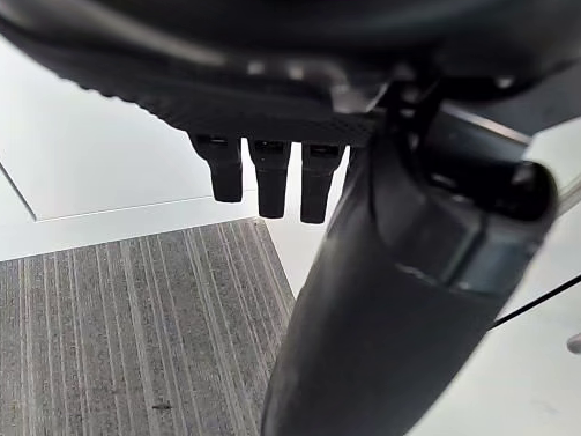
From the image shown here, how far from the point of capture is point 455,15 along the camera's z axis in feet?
0.14

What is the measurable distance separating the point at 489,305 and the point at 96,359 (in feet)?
2.26

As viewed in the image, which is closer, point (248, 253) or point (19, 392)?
point (19, 392)

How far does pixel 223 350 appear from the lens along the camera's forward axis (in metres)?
0.65

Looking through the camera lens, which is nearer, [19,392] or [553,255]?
[553,255]

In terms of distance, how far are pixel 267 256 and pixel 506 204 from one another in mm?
725

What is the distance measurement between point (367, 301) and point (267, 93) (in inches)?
1.61

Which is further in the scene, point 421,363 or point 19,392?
point 19,392

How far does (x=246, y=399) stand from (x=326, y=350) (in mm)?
612

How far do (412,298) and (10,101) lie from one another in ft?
1.79

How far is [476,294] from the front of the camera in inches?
2.29

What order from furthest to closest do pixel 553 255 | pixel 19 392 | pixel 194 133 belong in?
pixel 19 392 > pixel 553 255 > pixel 194 133

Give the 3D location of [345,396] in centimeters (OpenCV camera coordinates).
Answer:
(1.1, 3.7, 7.1)

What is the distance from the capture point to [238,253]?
2.489ft

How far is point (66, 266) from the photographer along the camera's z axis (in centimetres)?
68.0

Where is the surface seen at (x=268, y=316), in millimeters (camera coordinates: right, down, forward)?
(-43, 195, 698)

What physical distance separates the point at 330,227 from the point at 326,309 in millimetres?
16

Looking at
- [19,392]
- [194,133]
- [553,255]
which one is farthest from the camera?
[19,392]

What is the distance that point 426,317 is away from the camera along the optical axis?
0.199 feet

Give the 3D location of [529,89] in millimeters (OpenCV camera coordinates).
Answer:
(37, -20, 52)

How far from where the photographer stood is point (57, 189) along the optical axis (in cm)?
57.9

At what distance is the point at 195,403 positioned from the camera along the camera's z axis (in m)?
0.59

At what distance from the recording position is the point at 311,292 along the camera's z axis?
0.241 ft
